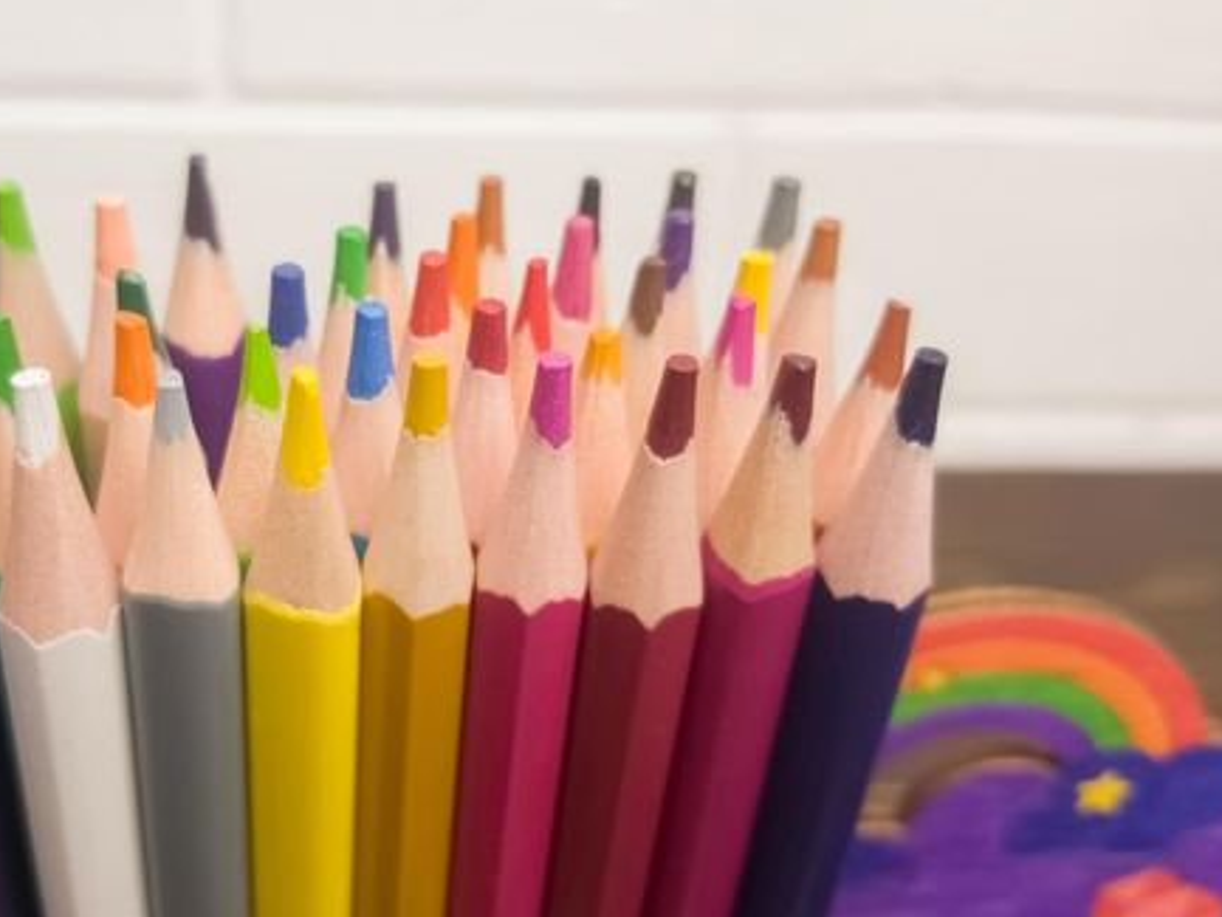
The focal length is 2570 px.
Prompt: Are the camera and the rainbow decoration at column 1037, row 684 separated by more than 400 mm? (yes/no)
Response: No.

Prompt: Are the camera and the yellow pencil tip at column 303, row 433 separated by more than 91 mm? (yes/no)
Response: Yes.

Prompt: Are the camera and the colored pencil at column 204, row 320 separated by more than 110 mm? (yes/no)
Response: Yes.

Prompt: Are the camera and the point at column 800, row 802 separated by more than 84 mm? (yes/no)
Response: Yes.

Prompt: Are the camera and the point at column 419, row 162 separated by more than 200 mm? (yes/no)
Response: Yes.

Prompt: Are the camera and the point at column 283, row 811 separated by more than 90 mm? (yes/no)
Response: Yes.

